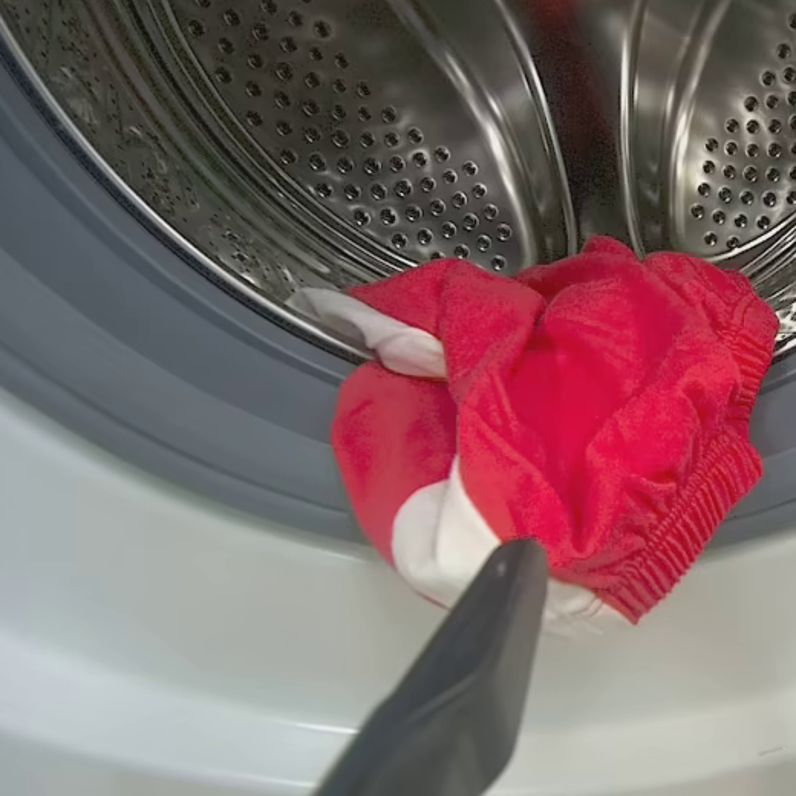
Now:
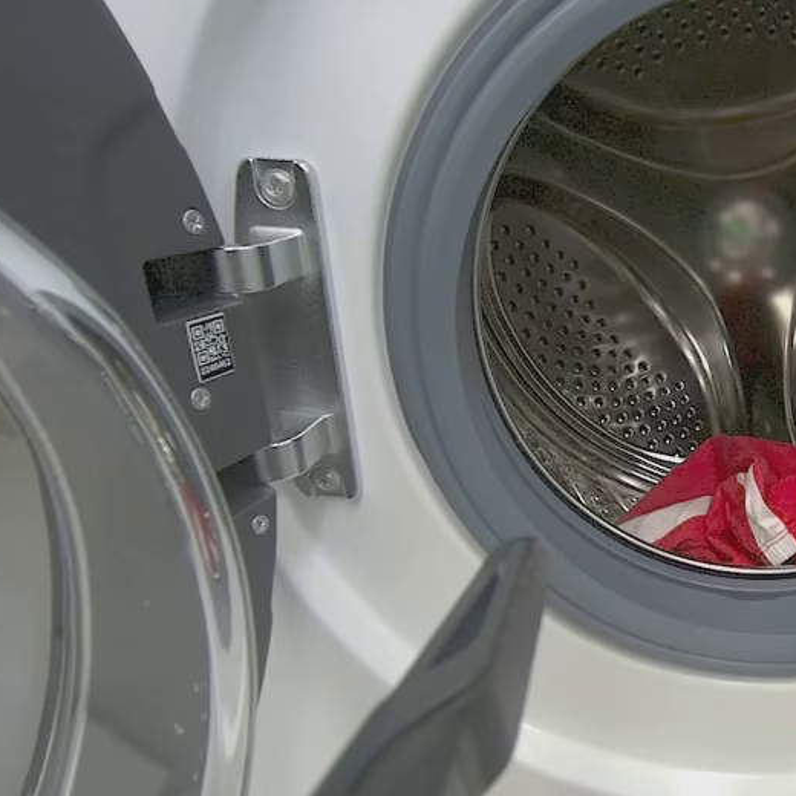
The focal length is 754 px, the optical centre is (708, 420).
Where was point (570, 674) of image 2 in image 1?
[190, 590]
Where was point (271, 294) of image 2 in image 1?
out of view
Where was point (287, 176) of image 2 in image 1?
out of view
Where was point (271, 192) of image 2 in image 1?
out of view
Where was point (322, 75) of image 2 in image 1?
out of view
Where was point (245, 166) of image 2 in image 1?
out of view
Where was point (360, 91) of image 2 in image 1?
out of view
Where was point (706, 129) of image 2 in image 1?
out of view
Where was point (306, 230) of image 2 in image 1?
out of view
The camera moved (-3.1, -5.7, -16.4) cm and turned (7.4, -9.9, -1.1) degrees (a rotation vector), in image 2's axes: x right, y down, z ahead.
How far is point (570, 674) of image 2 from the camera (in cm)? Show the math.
In image 1: (190, 590)
Lens distortion: too large to triangulate
Depth by eye ≈ 36.2 cm
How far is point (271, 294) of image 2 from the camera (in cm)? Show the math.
In image 1: out of view, so can't triangulate
Depth by eye ≈ 26.2 cm
